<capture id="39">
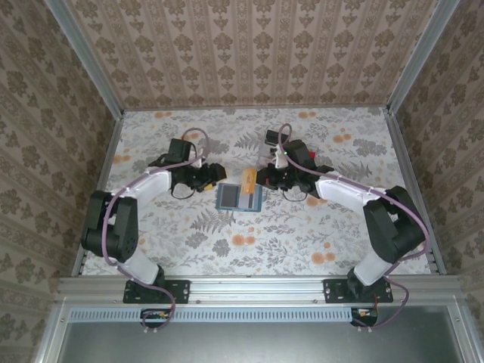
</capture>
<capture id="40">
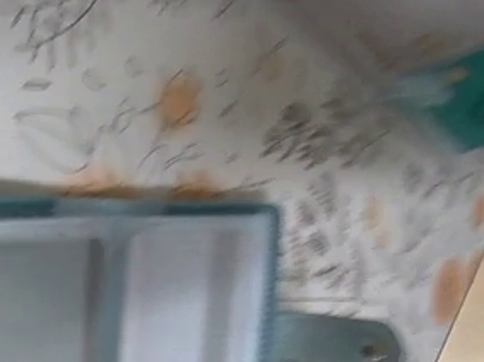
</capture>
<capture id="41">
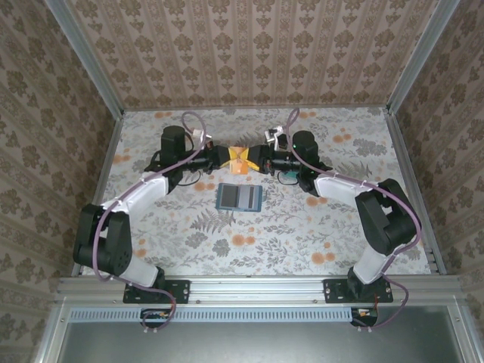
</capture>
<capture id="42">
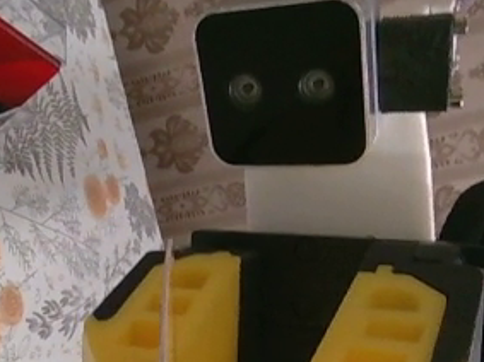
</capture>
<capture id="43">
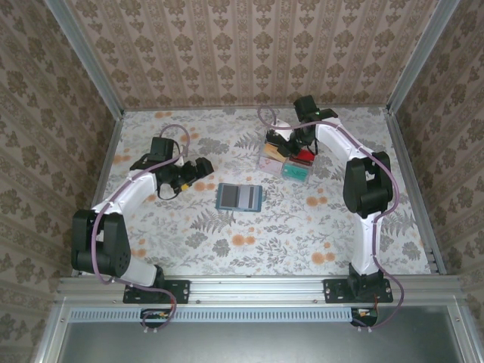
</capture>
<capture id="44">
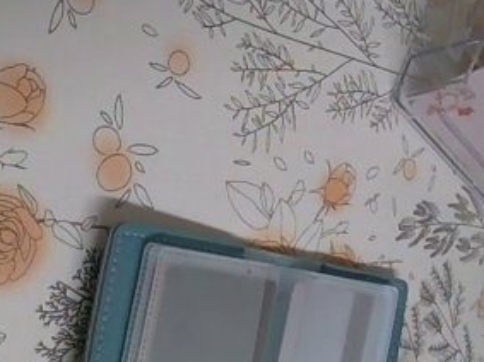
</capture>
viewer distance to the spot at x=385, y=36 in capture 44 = 11.4 inches
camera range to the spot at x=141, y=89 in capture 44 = 8.2 inches
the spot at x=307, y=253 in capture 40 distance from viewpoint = 10.7 inches
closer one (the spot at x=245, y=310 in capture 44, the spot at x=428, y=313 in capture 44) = the spot at x=245, y=310 in capture 44
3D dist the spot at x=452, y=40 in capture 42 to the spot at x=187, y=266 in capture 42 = 3.2 inches
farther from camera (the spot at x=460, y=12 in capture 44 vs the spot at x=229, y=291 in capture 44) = the spot at x=460, y=12 in capture 44
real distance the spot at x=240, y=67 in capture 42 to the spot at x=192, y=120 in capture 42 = 23.5 inches
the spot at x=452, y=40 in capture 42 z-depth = 6.4 inches
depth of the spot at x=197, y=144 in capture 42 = 30.2 inches
